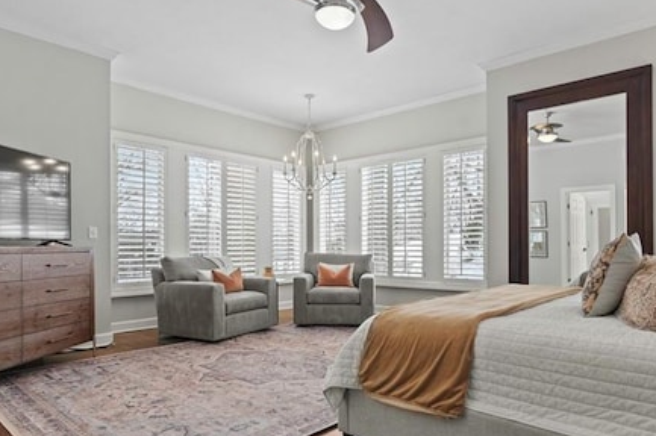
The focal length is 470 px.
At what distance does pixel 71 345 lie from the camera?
13.0ft

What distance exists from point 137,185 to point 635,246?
5.03m

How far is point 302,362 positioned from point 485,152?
3365 millimetres

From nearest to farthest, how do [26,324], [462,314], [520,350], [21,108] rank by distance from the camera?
[520,350], [462,314], [26,324], [21,108]

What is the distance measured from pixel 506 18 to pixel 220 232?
167 inches

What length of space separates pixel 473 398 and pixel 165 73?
15.8ft

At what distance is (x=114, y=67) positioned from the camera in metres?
5.19

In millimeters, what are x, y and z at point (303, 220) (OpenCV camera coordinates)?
(-369, 43, 7608)

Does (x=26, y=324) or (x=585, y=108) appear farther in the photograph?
(x=585, y=108)

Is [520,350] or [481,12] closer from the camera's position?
[520,350]

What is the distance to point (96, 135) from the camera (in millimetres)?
4768

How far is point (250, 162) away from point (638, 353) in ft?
19.3

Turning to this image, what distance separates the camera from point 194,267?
5398 mm

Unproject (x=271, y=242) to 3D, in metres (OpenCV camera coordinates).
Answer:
(-0.81, 0.38, 7.05)

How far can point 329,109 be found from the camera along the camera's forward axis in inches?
265

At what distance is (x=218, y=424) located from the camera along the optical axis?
259 cm

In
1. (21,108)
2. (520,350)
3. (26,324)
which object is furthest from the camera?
(21,108)

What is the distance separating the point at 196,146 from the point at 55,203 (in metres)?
2.30

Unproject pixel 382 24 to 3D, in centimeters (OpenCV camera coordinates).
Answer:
(37, -129, 320)

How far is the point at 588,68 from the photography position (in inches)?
167

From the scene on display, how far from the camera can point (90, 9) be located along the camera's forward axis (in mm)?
3941

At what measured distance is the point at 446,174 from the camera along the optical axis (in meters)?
6.09

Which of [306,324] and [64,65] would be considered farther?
[306,324]
